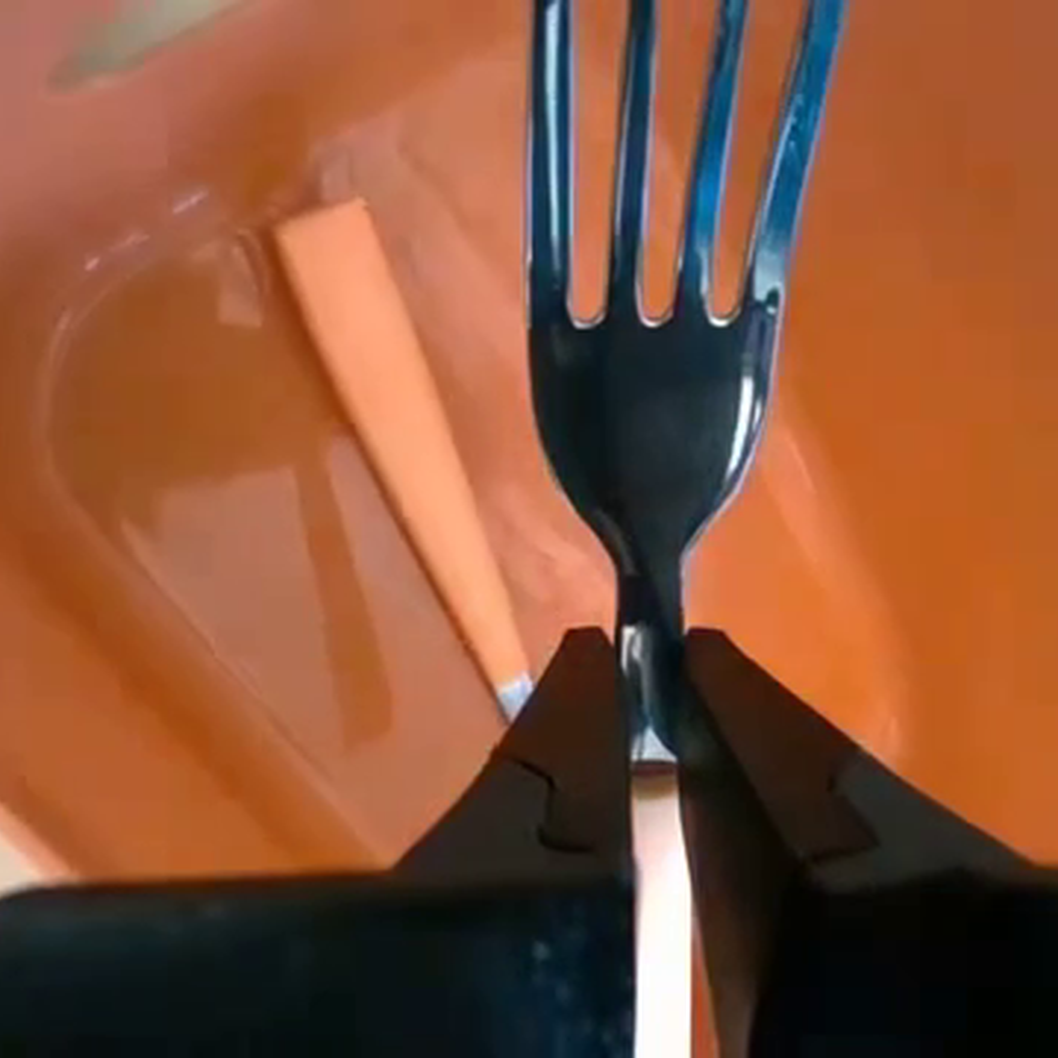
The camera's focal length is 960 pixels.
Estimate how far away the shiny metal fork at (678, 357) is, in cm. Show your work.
Physical size ≈ 2.7 cm
Edges: (529, 329), (772, 376)
Size in the image = √((772 − 529)² + (376 − 329)²) = 248 px
Depth = focal length × physical size / size in the image = 960 × 2.7 / 248 = 10.5 cm
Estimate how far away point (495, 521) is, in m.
0.209
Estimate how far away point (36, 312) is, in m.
0.169
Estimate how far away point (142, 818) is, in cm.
19.9
